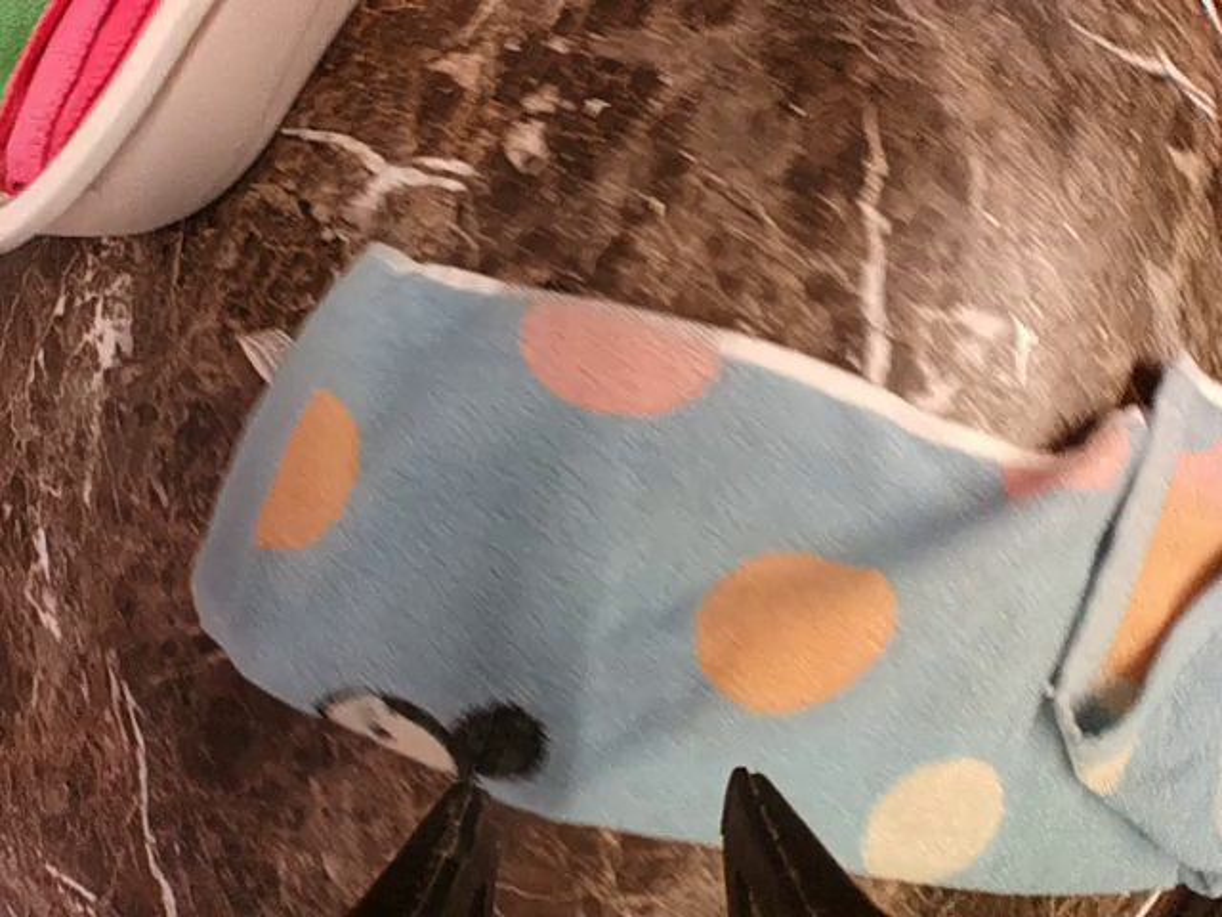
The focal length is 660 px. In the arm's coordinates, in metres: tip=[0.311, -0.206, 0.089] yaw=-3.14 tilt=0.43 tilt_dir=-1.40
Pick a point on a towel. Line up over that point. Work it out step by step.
Towel: pixel (596, 554)
Where the gripper would land: (627, 695)
Gap right in the picture ≈ -0.007 m
Gap up in the picture ≈ 0.033 m
Picture right, in the arm's axes = (cos(yaw), sin(yaw)) = (cos(-3.14), sin(-3.14)) = (-1.000, -0.002)
Picture up, in the arm's axes = (-sin(yaw), cos(yaw)) = (0.002, -1.000)
Move = gap right * picture right + gap up * picture up = -0.007 * (-1.000, -0.002) + 0.033 * (0.002, -1.000) = (0.007, -0.033) m
Target = tip + move = (0.311, -0.206) + (0.007, -0.033) = (0.318, -0.239) m
Length of the move = sqrt(0.007^2 + (-0.033)^2) = 0.034 m
Lined up to begin with (within 0.02 m)? 0.034 >= 0.02, so no
